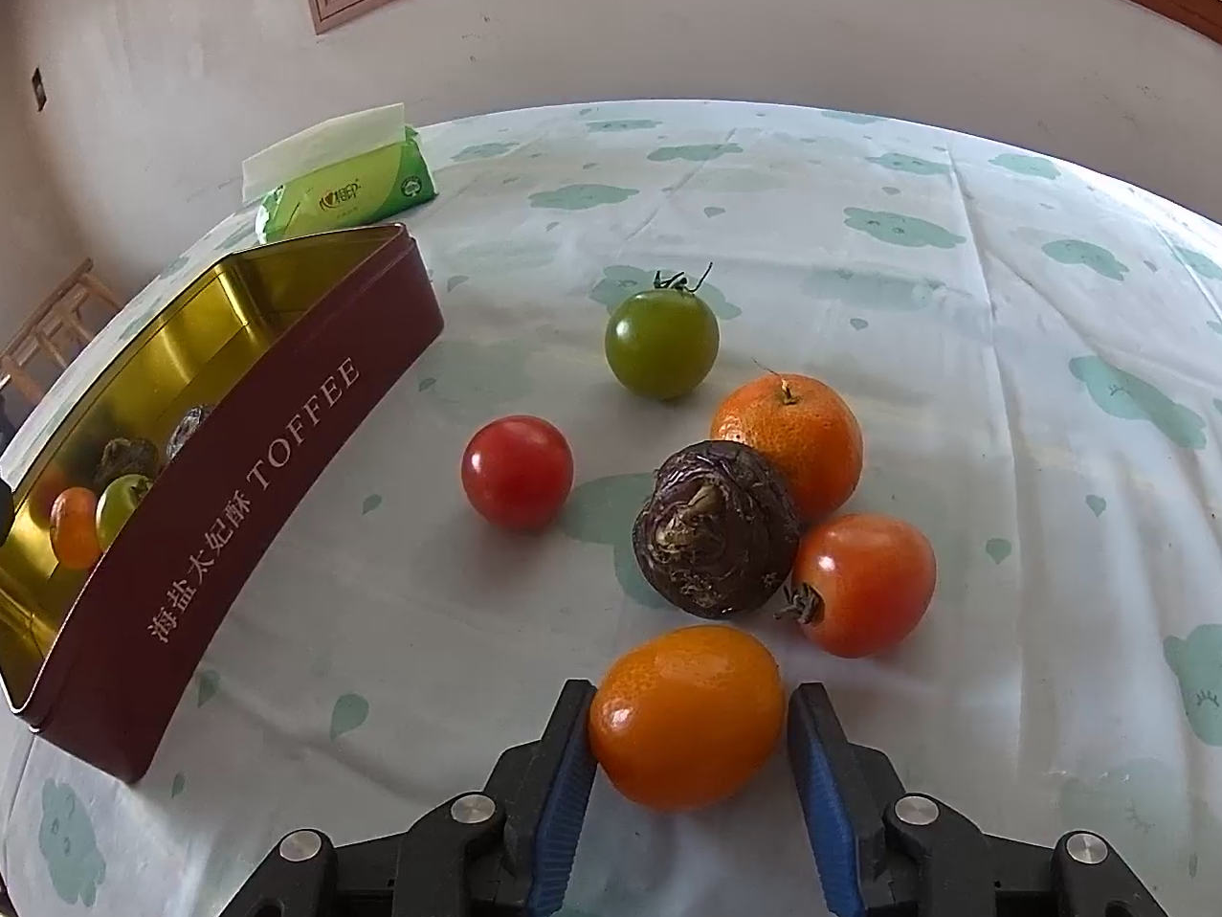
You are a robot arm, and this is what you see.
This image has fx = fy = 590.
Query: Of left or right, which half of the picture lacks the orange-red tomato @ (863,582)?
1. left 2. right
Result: 1
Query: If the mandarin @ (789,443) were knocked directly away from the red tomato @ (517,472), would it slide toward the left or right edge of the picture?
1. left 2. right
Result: 2
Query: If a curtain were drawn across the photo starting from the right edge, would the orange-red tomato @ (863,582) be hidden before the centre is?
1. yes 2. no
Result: 1
